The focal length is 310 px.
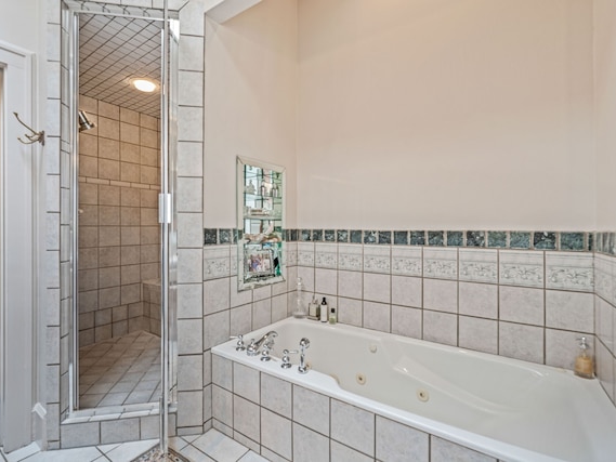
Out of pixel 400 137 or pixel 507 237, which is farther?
pixel 400 137

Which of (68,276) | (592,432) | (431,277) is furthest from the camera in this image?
(431,277)

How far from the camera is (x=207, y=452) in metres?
1.53

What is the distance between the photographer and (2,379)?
1506 millimetres

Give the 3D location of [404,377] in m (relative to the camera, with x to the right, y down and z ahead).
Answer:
(0.55, 0.84, 1.80)

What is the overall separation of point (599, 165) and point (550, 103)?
14.8 inches

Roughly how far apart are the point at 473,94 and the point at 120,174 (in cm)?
219

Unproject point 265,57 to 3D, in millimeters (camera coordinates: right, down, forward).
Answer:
(-295, -1198, 2126)

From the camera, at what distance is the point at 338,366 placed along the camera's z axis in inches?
80.6

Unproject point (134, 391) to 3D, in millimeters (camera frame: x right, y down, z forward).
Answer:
(-1040, 960, 1805)

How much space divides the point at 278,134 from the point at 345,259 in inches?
40.5

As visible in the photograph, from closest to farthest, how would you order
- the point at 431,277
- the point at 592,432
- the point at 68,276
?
1. the point at 592,432
2. the point at 68,276
3. the point at 431,277

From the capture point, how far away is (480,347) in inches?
69.1

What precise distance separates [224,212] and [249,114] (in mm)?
689

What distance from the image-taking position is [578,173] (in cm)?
153

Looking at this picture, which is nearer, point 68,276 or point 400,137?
point 68,276

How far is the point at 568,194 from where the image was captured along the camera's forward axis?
5.09ft

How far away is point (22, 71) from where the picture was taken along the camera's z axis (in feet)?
4.95

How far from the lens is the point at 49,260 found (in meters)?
1.52

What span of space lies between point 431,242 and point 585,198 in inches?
28.2

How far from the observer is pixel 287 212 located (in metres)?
2.34

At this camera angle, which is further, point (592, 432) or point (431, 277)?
point (431, 277)

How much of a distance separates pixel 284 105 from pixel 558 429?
7.74 feet
